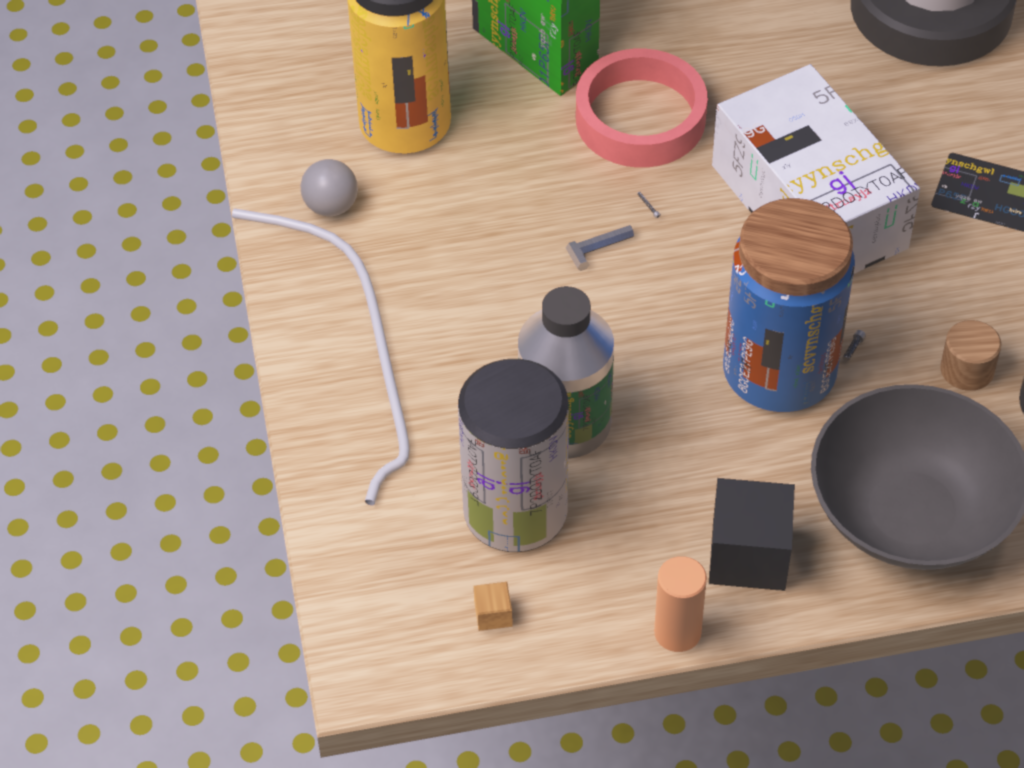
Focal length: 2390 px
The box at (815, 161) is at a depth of 1.60 m.
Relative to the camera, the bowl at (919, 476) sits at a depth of 1.52 m.
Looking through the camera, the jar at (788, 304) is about 1.46 m away.
